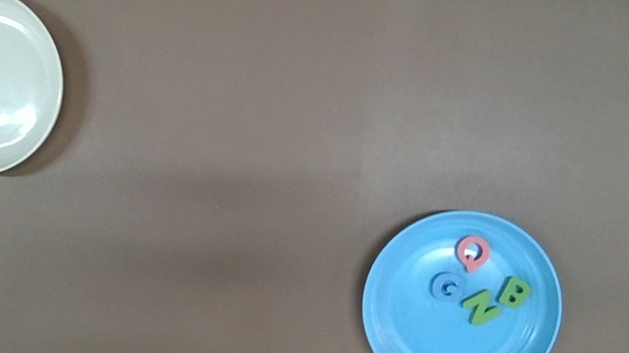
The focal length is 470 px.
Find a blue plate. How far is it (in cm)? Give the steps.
Position in the image: (482, 351)
Edge pixels: (371, 268), (554, 340)
Size in the image = √((554 - 371)² + (340 - 268)²) = 197 px
Real size ≈ 19.7 cm
Depth = focal length · real size / size in the image = 470 · 19.7 / 197 = 47.0 cm
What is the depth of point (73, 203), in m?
0.53
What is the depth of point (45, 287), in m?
0.54
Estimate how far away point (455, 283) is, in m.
0.49
